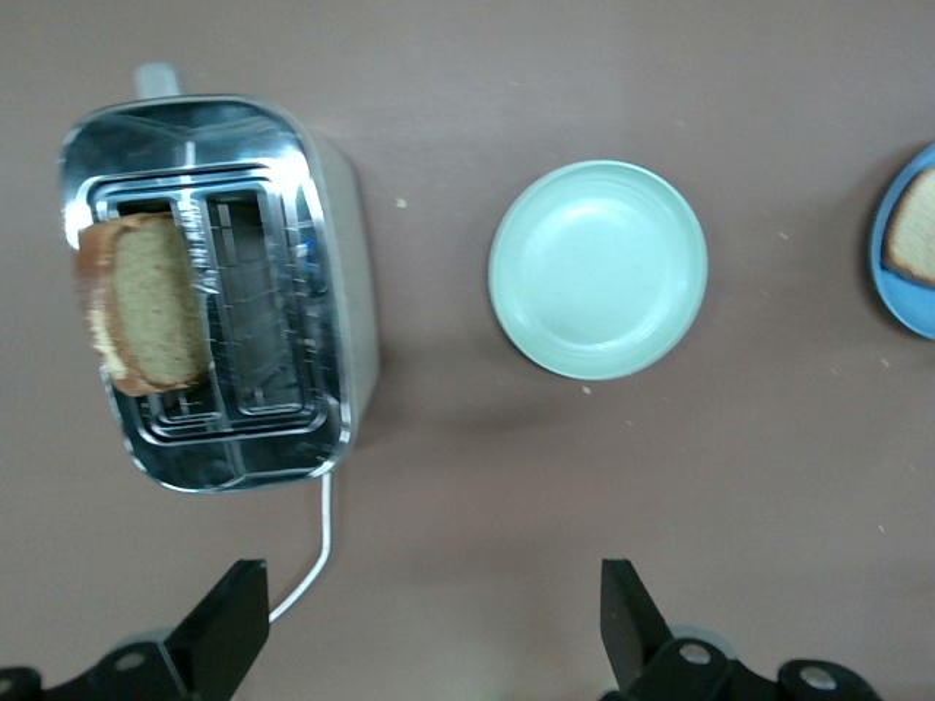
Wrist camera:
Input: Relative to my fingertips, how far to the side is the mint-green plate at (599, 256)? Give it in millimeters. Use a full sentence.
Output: The sideways correction needed to align the end effector with the mint-green plate at (599, 256) is 129mm right.
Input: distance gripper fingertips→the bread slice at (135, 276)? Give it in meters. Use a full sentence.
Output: The straight-line distance between the gripper tips and the bread slice at (135, 276) is 0.260m.
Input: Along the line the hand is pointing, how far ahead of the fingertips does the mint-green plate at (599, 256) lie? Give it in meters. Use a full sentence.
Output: In the gripper's forward direction, the gap from the tips to the mint-green plate at (599, 256) measures 0.380m.
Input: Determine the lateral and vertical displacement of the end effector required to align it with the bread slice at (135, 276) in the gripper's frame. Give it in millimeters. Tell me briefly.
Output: It's 181mm left and 93mm up in the gripper's frame.
